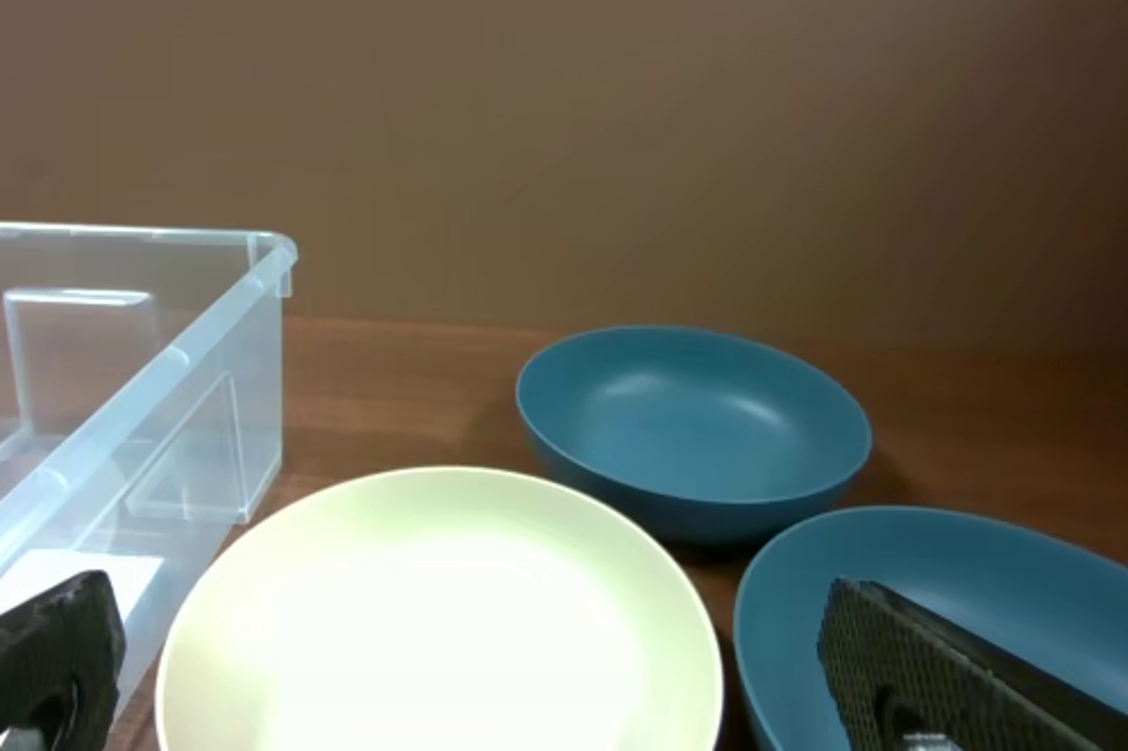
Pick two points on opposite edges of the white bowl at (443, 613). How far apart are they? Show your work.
Actual size ~ 20.3 cm
Opposite edges: (182, 609), (702, 609)
Size in the image = 702 - 182 = 520 px
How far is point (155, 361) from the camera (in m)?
0.283
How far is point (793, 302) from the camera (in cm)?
61.4
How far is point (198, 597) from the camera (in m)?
0.286
